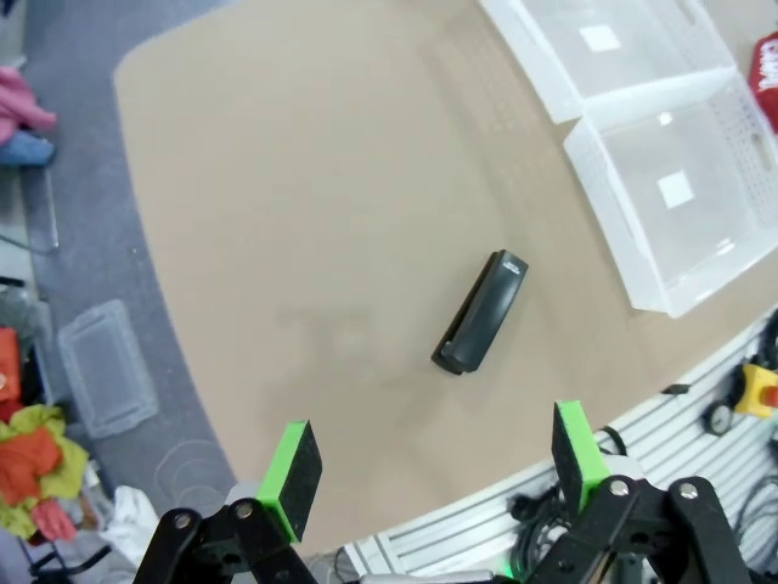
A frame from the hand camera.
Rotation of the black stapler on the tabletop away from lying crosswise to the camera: 59 deg
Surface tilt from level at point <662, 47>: 2 deg
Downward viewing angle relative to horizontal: 85 deg
